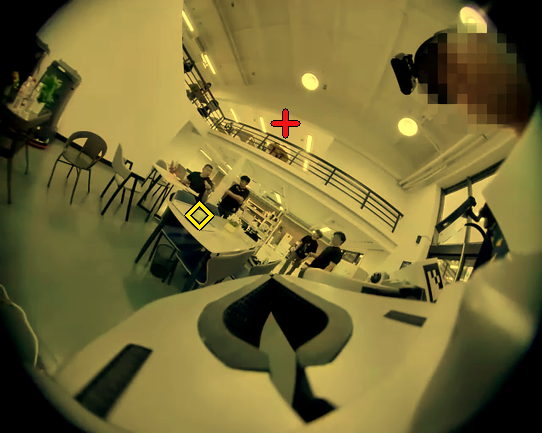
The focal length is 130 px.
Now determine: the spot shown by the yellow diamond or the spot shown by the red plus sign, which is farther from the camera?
the spot shown by the red plus sign
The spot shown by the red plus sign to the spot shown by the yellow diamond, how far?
about 4.96m
